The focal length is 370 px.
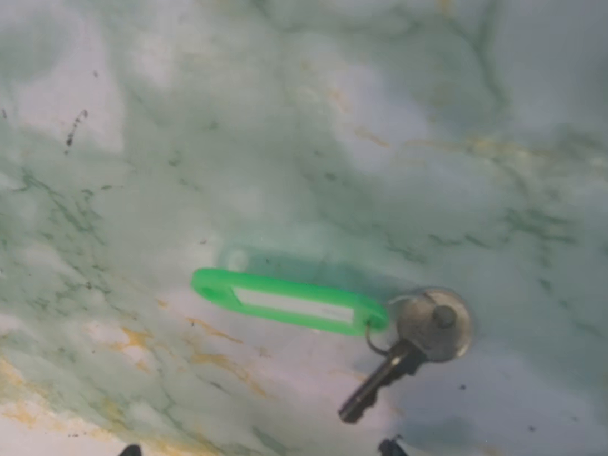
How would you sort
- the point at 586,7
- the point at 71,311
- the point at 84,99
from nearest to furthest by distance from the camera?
the point at 586,7 < the point at 84,99 < the point at 71,311

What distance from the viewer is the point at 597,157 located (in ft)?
0.259

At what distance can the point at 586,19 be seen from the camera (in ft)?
0.241

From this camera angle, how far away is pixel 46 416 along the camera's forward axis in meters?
0.136

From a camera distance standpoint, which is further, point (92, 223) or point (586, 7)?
point (92, 223)

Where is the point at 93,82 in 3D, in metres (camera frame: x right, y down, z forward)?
(-0.055, -0.035, 0.093)

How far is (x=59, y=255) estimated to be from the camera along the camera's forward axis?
111 mm

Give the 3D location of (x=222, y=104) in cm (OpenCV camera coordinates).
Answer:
(-2.0, -2.7, 8.8)

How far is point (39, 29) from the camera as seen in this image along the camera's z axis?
91mm

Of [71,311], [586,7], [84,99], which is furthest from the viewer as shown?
[71,311]

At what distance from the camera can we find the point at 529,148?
0.263 feet

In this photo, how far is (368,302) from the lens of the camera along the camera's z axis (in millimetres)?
93

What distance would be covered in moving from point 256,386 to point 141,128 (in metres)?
0.076

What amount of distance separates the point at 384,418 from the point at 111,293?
3.48 inches

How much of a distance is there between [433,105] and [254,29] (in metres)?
0.040

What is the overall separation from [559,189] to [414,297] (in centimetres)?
3.4

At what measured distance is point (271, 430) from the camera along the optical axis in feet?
0.372

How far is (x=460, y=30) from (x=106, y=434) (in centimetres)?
16.0

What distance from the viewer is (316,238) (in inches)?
3.67

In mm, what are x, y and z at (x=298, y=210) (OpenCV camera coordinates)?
(-2, -4, 92)

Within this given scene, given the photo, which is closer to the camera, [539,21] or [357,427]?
[539,21]

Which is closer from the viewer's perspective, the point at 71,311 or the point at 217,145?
the point at 217,145
